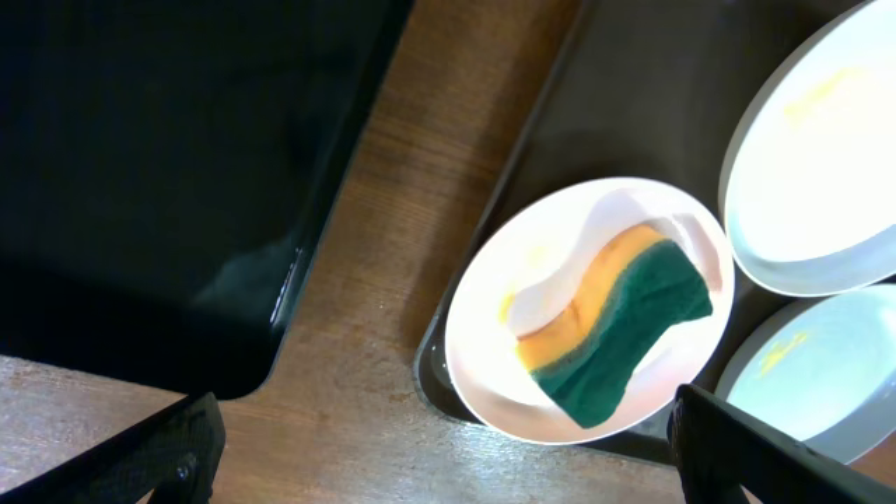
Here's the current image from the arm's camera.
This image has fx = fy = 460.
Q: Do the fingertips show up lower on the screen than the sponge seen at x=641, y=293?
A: yep
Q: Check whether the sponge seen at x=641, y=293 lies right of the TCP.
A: yep
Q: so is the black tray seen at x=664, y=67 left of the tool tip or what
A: nope
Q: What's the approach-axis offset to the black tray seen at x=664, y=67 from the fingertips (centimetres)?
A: 20 cm
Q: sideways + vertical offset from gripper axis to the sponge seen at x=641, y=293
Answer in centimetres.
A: right 11 cm, then down 6 cm
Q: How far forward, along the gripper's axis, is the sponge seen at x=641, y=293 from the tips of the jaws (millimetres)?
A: 150 mm
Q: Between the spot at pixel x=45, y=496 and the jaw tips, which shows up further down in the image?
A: the spot at pixel x=45, y=496
